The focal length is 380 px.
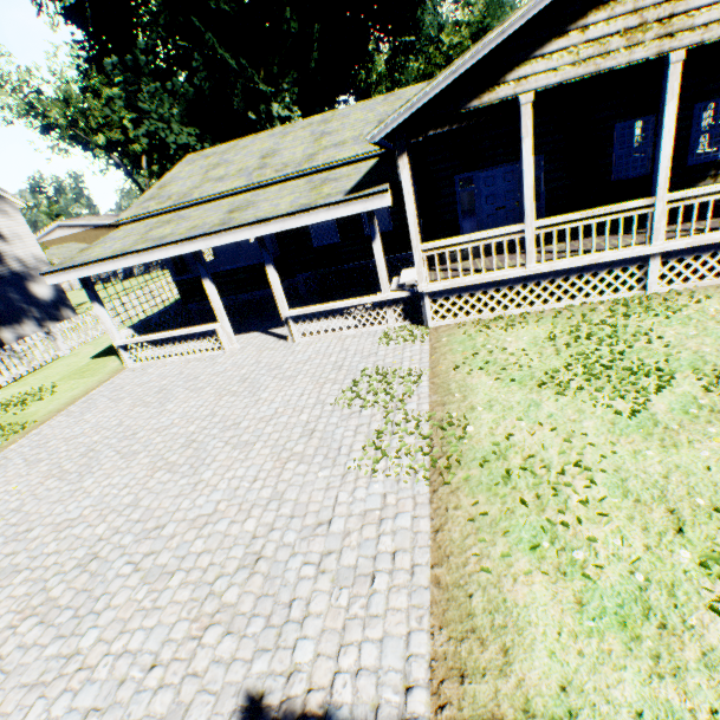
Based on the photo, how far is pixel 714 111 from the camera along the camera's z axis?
57.7 ft

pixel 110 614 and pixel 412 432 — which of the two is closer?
pixel 110 614

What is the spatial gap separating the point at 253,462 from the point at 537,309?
24.3ft

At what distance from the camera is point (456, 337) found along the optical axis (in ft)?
29.3

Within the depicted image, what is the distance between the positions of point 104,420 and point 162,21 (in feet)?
112

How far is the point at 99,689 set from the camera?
11.6ft

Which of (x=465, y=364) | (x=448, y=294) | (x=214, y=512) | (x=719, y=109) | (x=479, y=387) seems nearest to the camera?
(x=214, y=512)

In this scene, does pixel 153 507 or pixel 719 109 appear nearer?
pixel 153 507

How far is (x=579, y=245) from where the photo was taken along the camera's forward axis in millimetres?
8525

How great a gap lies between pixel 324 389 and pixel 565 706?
20.0 feet

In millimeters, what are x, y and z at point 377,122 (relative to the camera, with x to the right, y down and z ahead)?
(623, -8436, 13576)

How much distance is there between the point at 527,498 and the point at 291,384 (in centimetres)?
559

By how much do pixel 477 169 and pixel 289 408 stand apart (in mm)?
9155

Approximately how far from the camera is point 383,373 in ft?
26.5

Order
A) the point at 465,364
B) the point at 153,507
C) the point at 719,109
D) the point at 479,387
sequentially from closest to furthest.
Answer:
the point at 153,507, the point at 479,387, the point at 465,364, the point at 719,109

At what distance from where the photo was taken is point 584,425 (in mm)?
5338

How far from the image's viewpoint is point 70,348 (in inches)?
646

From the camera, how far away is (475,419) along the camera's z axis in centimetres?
599

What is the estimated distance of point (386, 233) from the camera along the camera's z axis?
1379cm

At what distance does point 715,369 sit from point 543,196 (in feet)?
25.1

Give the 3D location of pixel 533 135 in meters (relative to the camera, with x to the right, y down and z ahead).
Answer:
(4.93, -6.37, 10.88)

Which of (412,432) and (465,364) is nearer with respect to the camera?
(412,432)

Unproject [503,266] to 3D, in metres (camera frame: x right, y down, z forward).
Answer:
(3.68, -2.40, 9.80)
